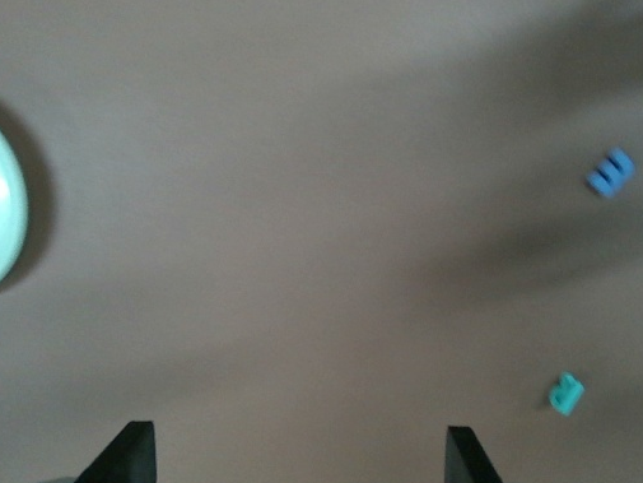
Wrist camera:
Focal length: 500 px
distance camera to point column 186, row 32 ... 42.6 cm.
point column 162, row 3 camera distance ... 42.2 cm.
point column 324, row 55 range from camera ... 42.9 cm.
